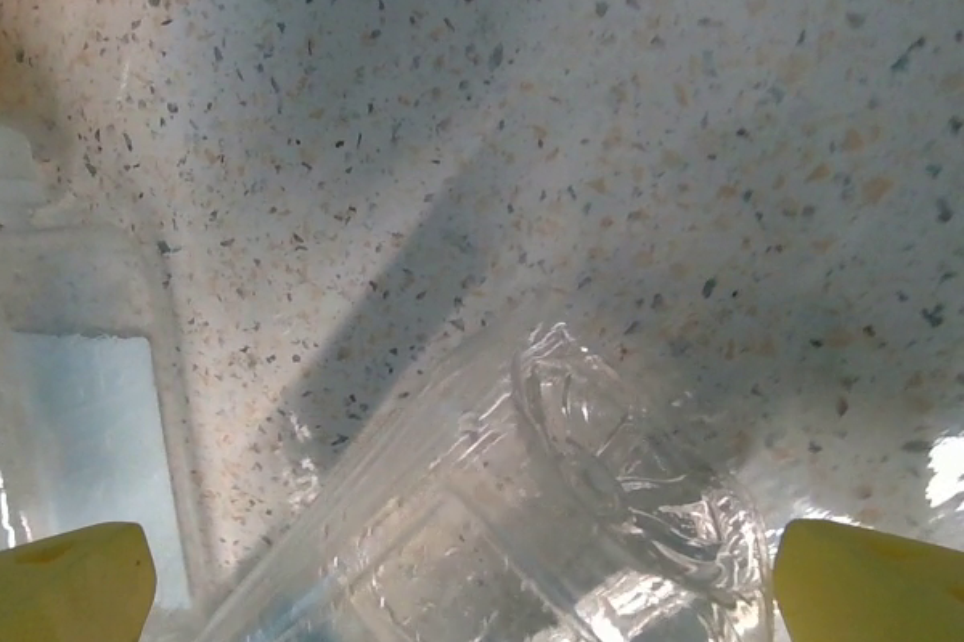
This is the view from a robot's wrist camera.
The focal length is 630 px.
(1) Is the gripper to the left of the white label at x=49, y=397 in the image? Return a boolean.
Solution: false
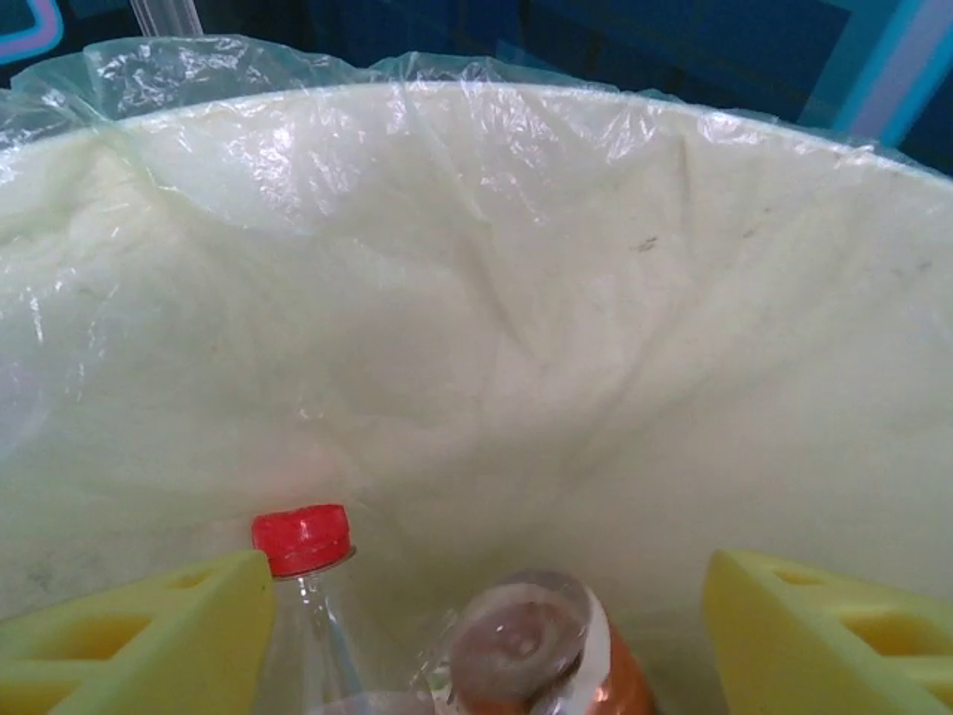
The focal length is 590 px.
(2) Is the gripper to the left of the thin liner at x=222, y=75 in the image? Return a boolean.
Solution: false
